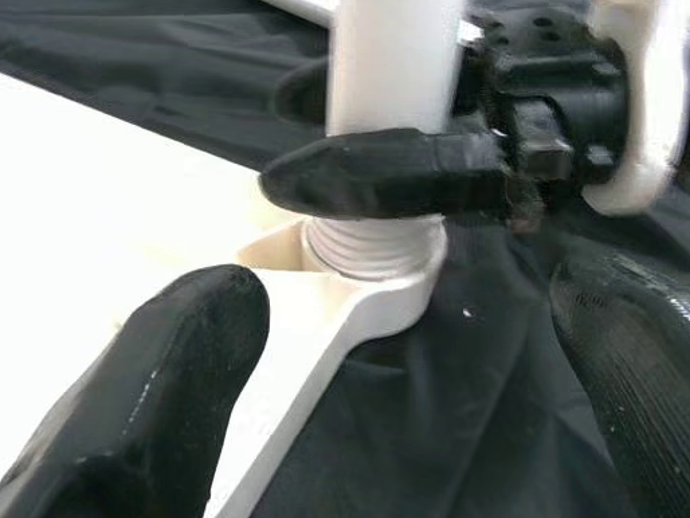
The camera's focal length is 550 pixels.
farther of pixel (504, 120) and pixel (671, 505) = pixel (504, 120)
farther of pixel (603, 81) and pixel (587, 281) = pixel (603, 81)
farther of pixel (399, 189) and pixel (657, 294) = pixel (399, 189)
pixel (353, 199) depth (from camera) = 15 centimeters
pixel (399, 189) to pixel (587, 281) dist = 7 centimeters
d(pixel (353, 199), pixel (671, 505)) = 10 centimeters
